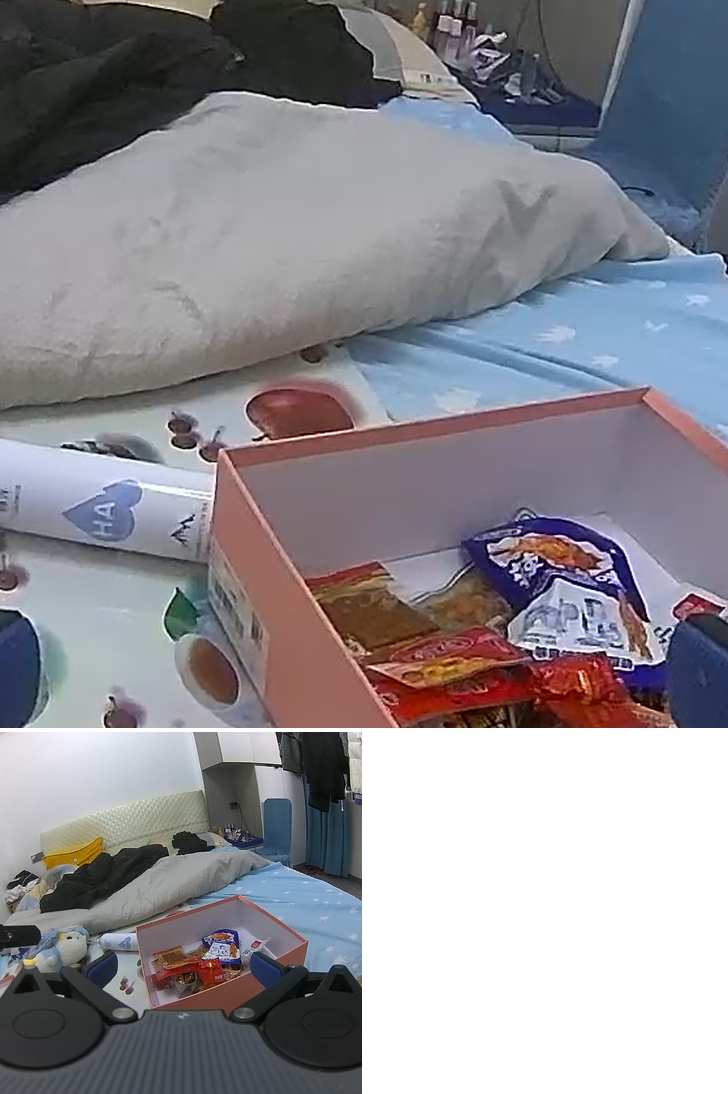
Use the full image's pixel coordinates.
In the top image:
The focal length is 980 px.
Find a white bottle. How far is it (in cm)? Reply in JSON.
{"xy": [72, 502], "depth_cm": 60.3}
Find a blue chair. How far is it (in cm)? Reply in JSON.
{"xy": [697, 86], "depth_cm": 192.2}
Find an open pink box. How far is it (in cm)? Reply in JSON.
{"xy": [278, 632], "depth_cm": 50.4}
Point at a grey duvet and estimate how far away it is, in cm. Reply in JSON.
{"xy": [97, 280], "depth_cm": 78.7}
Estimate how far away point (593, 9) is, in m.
2.12
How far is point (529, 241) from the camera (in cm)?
102.7
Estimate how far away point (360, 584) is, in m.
0.61
